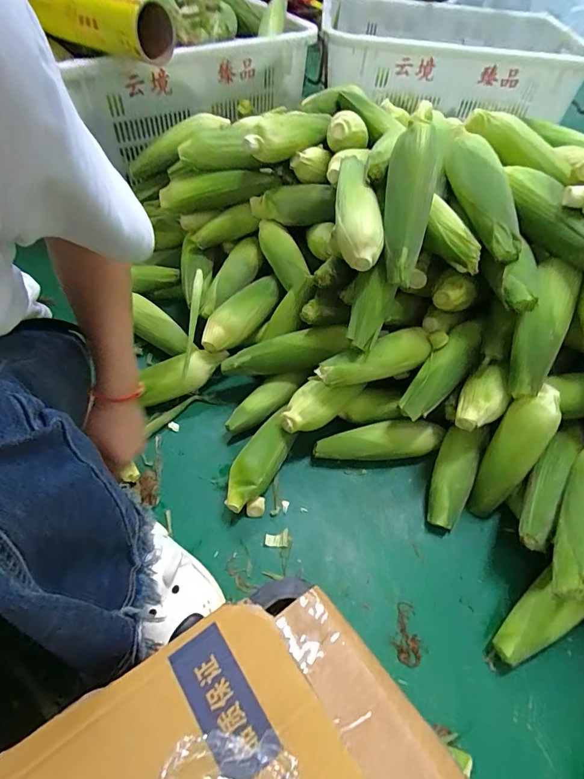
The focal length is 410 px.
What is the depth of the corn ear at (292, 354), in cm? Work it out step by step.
Endpoints: (221, 367), (349, 341)
Actual size ≈ 22.2 cm
Size in the image = sqrt((349 - 221)^2 + (367 - 341)^2) = 131 px
Distance = focal length * actual size / size in the image = 410 * 22.2 / 131 = 69.5 cm
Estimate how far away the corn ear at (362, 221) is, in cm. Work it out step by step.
Endpoints: (352, 156), (364, 272)
Actual size ≈ 17.2 cm
Size in the image = sqrt((364 - 352)^2 + (272 - 156)^2) = 117 px
Distance = focal length * actual size / size in the image = 410 * 17.2 / 117 = 60.3 cm
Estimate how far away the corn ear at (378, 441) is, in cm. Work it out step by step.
Endpoints: (313, 449), (444, 433)
Actual size ≈ 21.9 cm
Size in the image = sqrt((444 - 313)^2 + (449 - 433)^2) = 132 px
Distance = focal length * actual size / size in the image = 410 * 21.9 / 132 = 68.0 cm
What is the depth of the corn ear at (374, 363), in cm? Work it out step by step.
Endpoints: (324, 384), (445, 333)
Actual size ≈ 20.1 cm
Size in the image = sqrt((445 - 324)^2 + (384 - 333)^2) = 131 px
Distance = focal length * actual size / size in the image = 410 * 20.1 / 131 = 62.9 cm
